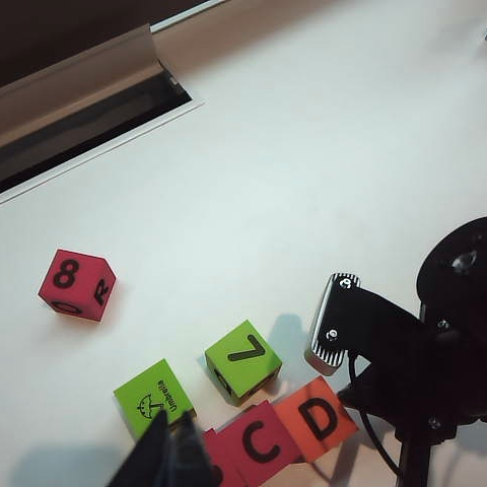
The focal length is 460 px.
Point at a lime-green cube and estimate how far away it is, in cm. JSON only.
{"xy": [241, 359], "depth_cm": 40.7}
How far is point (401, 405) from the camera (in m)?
0.311
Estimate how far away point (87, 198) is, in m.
0.553
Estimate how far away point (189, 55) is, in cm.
65.9
